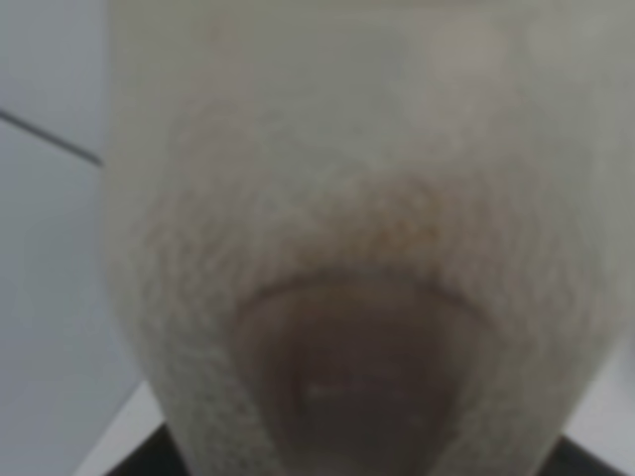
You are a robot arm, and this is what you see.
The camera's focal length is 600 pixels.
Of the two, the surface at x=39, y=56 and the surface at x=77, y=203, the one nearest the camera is the surface at x=39, y=56.
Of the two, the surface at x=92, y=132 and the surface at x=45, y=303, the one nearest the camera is the surface at x=92, y=132.
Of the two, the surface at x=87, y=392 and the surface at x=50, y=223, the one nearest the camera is the surface at x=50, y=223.
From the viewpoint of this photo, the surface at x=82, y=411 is 40.5cm away.
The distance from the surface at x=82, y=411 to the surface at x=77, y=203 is 16.3cm.
